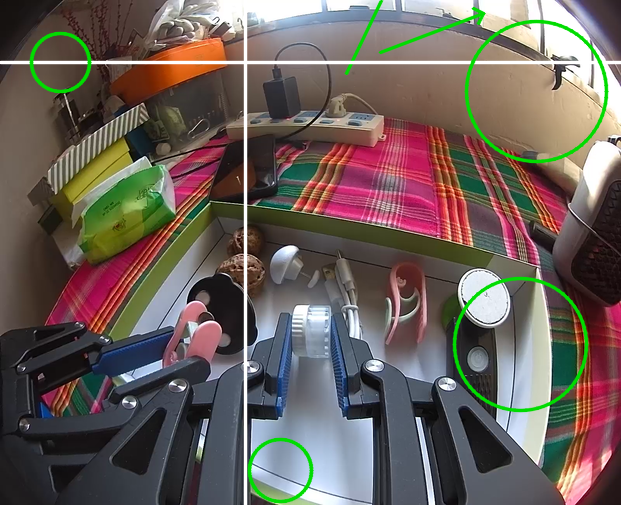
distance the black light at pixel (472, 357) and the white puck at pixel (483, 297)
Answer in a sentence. The segment joining the black light at pixel (472, 357) and the white puck at pixel (483, 297) has a length of 31 millimetres.
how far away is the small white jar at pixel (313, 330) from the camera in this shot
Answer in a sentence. In camera coordinates, the small white jar at pixel (313, 330) has a depth of 104 millimetres.
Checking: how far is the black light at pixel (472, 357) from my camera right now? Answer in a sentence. Looking through the camera, the black light at pixel (472, 357) is about 87 millimetres away.
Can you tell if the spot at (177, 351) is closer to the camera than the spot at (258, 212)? yes
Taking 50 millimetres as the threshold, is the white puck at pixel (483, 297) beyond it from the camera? yes
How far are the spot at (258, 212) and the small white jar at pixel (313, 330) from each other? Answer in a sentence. In the real scene, the spot at (258, 212) and the small white jar at pixel (313, 330) are separated by 93 millimetres, point to point.
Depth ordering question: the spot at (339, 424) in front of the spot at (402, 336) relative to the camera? yes
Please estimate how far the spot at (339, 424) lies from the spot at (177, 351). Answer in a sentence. The direct distance between the spot at (339, 424) and the spot at (177, 351) works out to 93 millimetres.
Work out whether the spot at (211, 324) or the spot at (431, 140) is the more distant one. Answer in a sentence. Out of the spot at (211, 324) and the spot at (431, 140), the one further from the camera is the spot at (431, 140).
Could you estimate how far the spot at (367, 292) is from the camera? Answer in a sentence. The range from the camera to the spot at (367, 292) is 144 millimetres.
